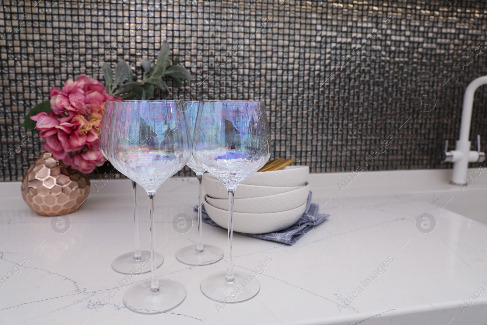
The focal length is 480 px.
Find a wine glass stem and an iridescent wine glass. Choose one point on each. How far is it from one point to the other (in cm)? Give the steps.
Wine glass stem: pixel (153, 246), depth ~ 55.6 cm
Iridescent wine glass: pixel (150, 166), depth ~ 52.3 cm
Gap across the image ~ 9.3 cm
Depth gap = 55.6 - 52.3 = 3.3 cm
Total distance = sqrt(gap across the image**2 + depth gap**2) = sqrt(9.3**2 + 3.3**2) = 9.9 cm
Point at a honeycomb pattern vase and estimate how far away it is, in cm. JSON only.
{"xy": [54, 187], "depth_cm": 78.9}
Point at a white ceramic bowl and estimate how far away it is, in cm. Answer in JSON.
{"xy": [264, 202], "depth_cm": 69.4}
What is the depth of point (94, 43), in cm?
89.2
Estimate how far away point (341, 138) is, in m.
1.013
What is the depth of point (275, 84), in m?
0.966
